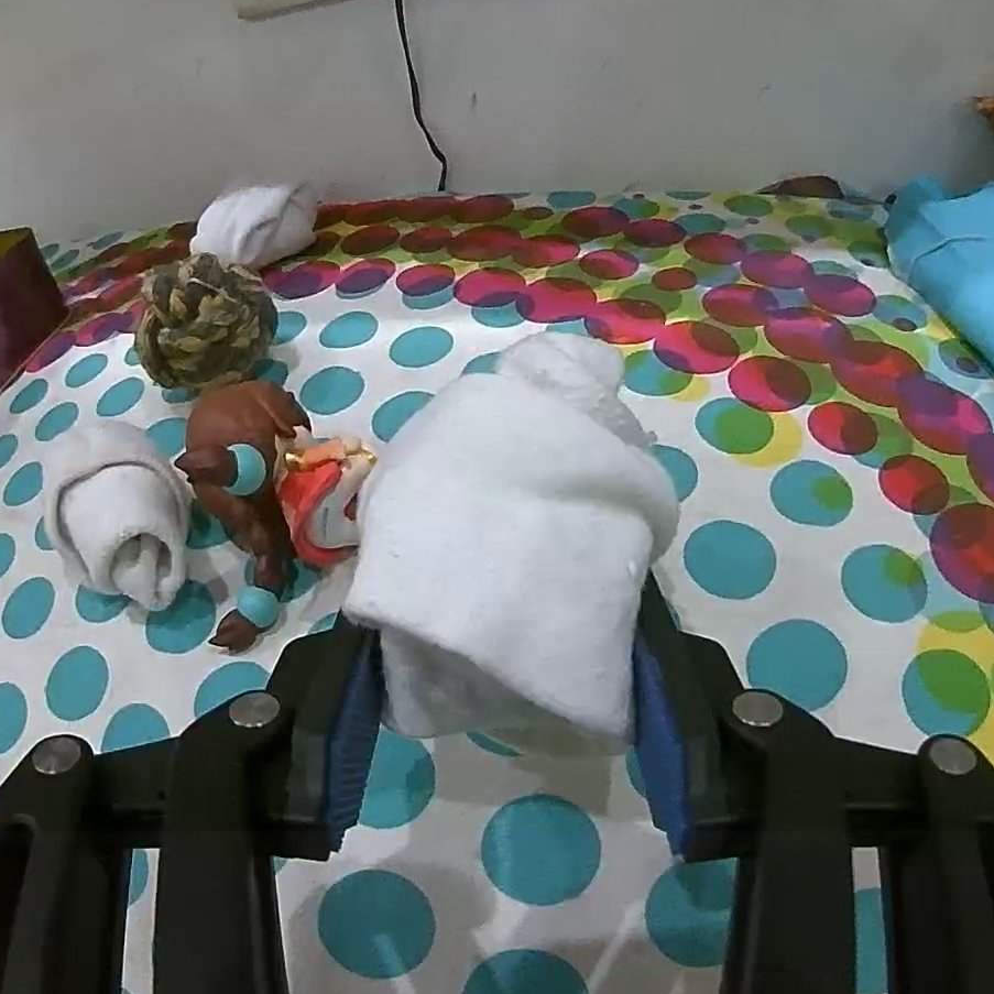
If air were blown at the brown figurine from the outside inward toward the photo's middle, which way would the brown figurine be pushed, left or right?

Right.

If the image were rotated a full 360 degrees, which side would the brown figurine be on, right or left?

Left.

